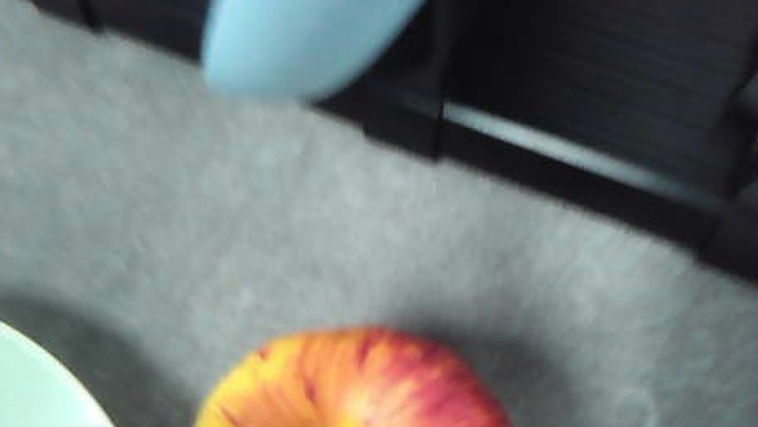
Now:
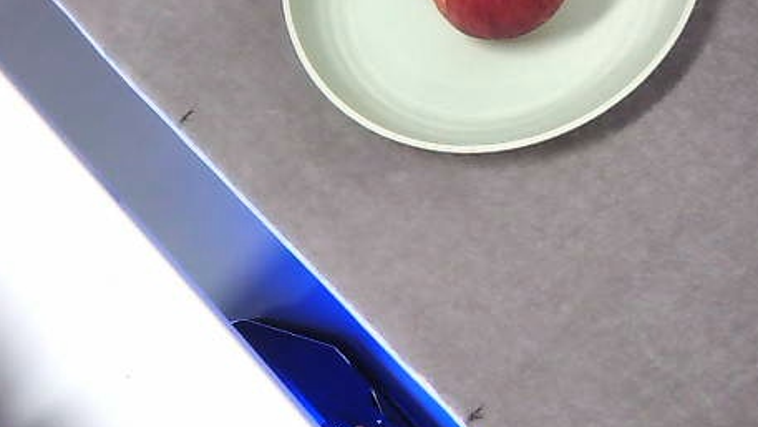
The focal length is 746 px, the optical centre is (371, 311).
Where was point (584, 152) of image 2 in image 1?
out of view
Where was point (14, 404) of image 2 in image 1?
out of view
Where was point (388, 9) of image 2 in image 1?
out of view
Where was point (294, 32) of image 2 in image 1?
out of view
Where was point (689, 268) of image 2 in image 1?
out of view
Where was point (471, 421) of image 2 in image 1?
out of view
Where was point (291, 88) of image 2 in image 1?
out of view
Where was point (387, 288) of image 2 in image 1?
out of view
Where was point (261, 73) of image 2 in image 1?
out of view
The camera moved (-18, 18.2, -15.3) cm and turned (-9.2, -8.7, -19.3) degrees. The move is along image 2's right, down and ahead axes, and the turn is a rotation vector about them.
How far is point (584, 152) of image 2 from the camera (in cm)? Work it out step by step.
Same point in image 1: out of view, so can't triangulate
Depth ≈ 35.7 cm
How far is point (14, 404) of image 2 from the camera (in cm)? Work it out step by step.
Same point in image 1: out of view, so can't triangulate
Depth ≈ 38.8 cm
